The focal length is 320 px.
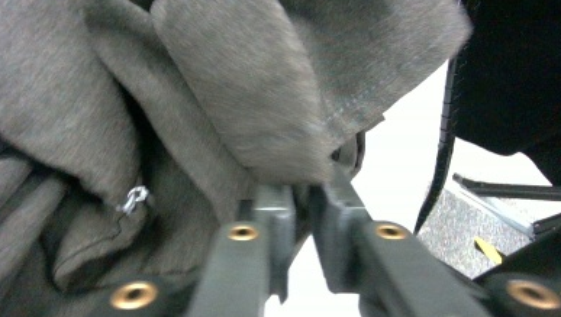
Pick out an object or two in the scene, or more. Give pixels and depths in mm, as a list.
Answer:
- garment (254, 80): 91 mm

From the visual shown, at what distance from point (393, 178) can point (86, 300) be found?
20.9cm

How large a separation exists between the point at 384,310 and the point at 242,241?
0.033m

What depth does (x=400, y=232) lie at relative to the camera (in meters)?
0.073

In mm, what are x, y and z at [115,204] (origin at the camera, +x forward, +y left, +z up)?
(157, 84, -24)

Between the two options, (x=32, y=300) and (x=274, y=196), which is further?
(x=32, y=300)

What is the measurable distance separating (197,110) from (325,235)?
0.076 metres

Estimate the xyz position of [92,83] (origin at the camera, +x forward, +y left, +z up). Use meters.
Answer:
(0.134, 0.082, 0.033)

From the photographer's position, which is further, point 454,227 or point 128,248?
point 454,227

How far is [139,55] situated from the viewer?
4.92 inches

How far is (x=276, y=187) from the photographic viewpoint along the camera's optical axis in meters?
0.099

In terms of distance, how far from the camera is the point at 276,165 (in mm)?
102

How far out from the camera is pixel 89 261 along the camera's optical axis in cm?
15.0

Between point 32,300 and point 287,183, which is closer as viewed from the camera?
point 287,183

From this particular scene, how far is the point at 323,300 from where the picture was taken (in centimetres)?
17.6

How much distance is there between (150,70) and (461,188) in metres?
1.246

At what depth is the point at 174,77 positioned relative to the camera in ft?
0.410

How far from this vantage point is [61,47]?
0.403 feet
